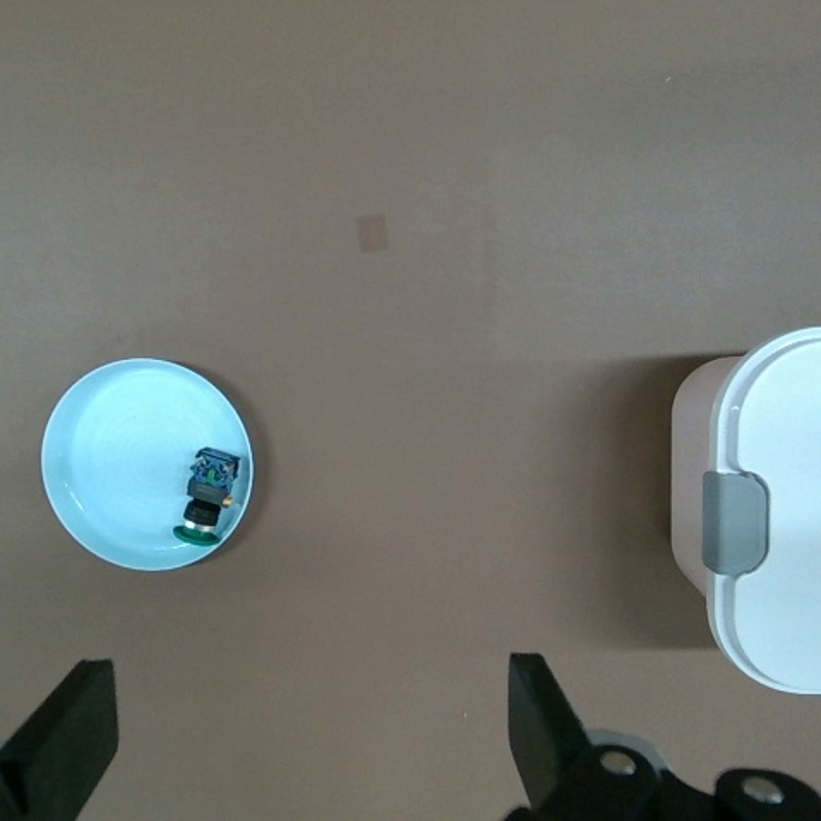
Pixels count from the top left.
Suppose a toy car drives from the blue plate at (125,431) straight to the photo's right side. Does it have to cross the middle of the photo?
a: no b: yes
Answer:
b
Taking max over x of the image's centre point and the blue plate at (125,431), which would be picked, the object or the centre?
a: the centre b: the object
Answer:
a
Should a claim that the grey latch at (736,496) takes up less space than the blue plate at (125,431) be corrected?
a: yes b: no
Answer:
b
